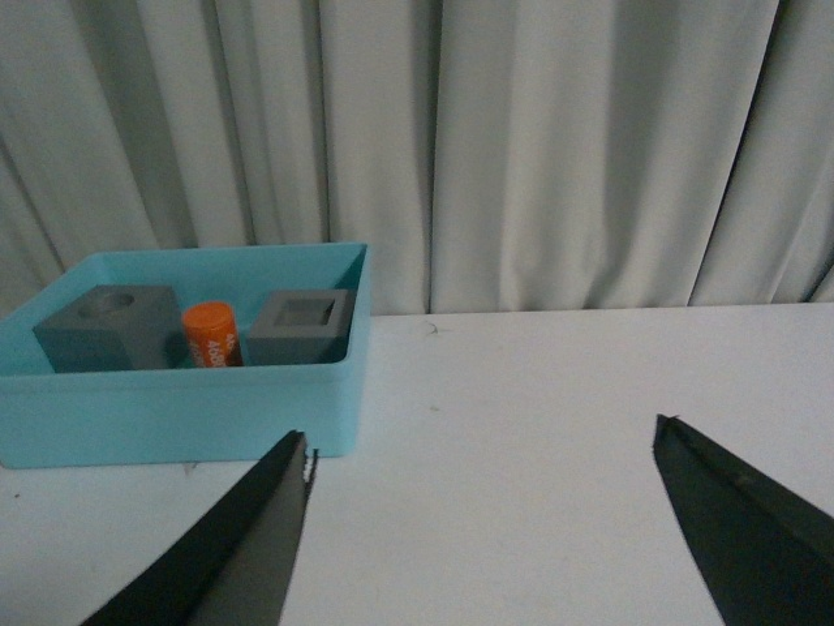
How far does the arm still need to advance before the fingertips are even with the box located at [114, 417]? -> 23.7 cm
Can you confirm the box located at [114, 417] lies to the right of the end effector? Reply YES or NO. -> NO
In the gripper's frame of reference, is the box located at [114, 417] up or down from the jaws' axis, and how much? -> down by 20.2 cm
